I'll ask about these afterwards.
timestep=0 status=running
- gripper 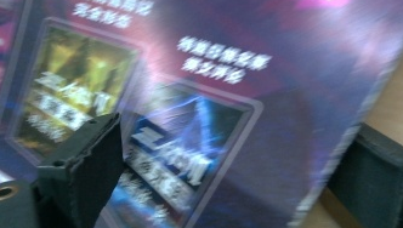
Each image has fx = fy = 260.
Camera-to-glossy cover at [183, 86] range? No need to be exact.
about 11 cm

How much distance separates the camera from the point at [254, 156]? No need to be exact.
about 10 cm

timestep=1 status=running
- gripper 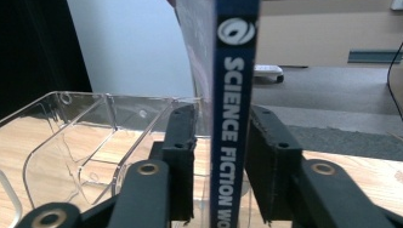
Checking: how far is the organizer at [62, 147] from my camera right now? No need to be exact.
about 30 cm

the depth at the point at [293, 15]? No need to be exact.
about 123 cm

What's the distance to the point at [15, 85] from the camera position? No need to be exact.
about 144 cm

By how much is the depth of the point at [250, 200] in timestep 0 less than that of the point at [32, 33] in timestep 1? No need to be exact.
130 cm

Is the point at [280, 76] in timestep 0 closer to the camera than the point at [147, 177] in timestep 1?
no

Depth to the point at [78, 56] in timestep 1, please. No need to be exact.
about 156 cm

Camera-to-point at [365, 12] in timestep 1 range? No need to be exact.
about 112 cm

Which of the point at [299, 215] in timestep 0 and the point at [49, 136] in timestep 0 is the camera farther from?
the point at [49, 136] in timestep 0

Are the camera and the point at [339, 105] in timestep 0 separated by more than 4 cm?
yes

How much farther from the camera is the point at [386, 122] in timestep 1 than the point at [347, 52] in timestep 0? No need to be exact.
131 cm

